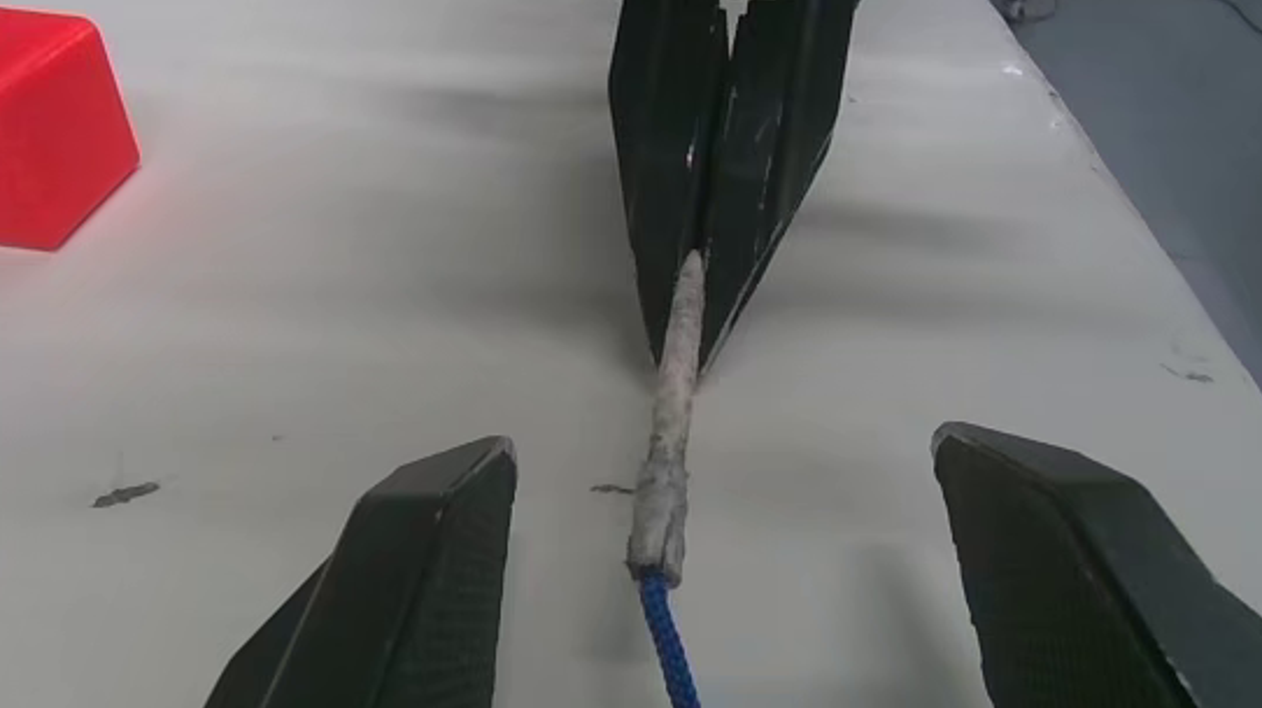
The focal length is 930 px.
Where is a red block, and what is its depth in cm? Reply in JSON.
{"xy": [17, 133], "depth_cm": 13.9}
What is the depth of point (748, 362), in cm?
13.8
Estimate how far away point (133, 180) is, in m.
0.169
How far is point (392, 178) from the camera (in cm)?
17.2
